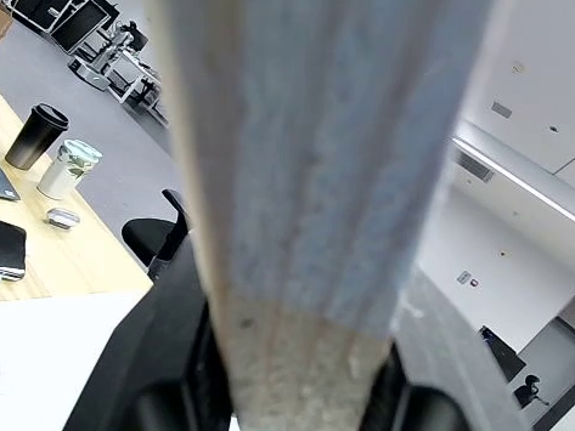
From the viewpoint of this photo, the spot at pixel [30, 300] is 63.0 centimeters away.
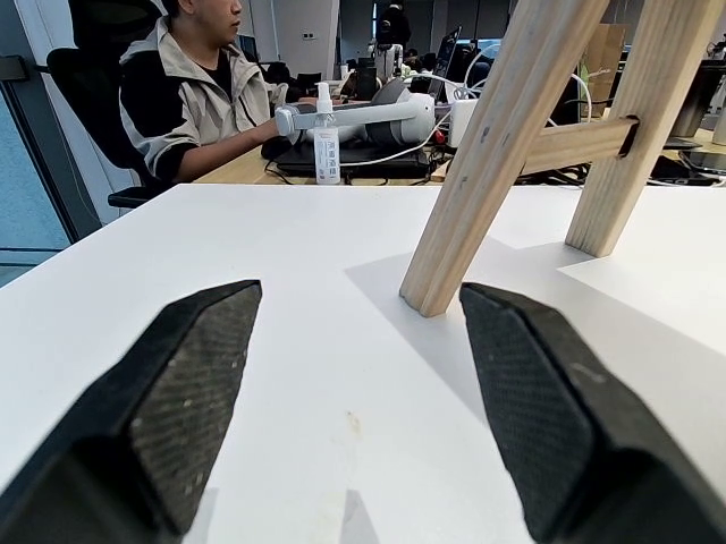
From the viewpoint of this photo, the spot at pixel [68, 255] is 32.8 centimeters away.
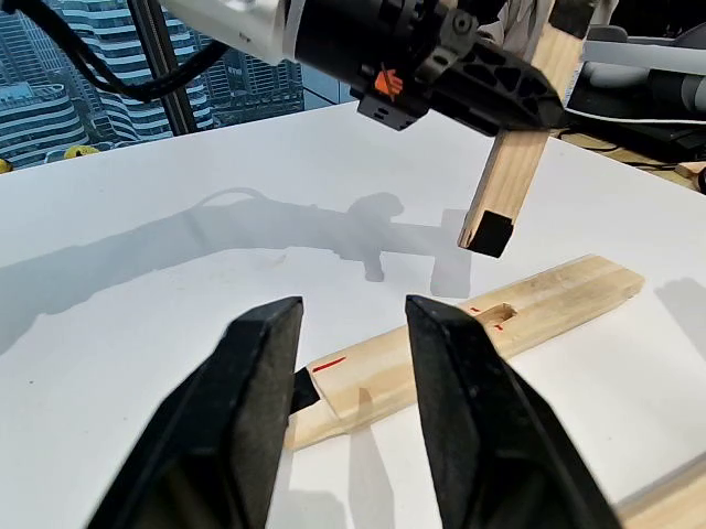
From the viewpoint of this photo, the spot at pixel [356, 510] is 13.9 centimeters away.
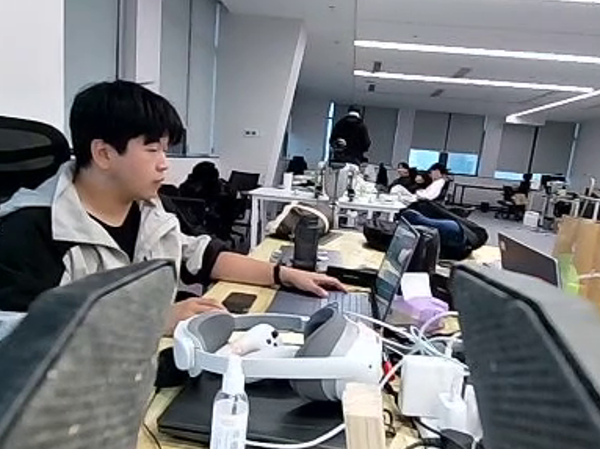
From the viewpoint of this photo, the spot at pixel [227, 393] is 50.6 centimeters away.
